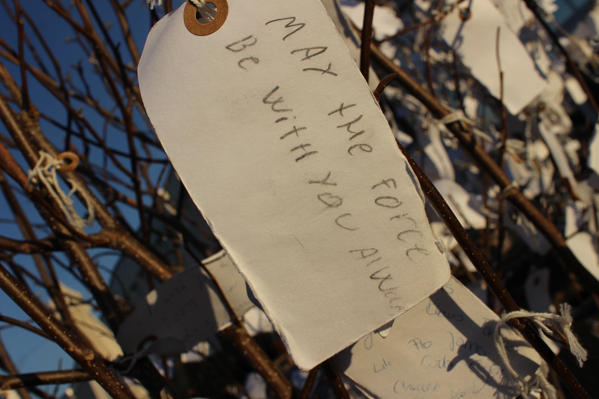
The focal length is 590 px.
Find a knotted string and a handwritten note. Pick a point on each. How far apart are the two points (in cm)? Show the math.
Knotted string: pixel (57, 193), depth ≈ 32.9 cm
Handwritten note: pixel (185, 310), depth ≈ 33.0 cm
Offset in the image plane ≈ 9.7 cm
Depth offset = 33.0 - 32.9 = 0.1 cm
Straight-line distance = sqrt(offset in the image plane^2 + depth offset^2) = sqrt(9.7^2 + 0.1^2) = 9.7 cm
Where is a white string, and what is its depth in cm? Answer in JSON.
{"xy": [540, 325], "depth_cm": 25.0}
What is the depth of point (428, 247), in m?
0.226
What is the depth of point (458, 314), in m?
0.263
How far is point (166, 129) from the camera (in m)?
0.226
